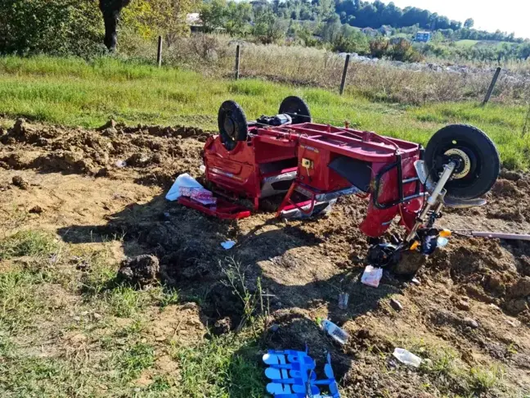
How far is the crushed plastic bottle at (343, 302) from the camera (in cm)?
425.4
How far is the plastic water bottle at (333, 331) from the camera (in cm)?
376.6
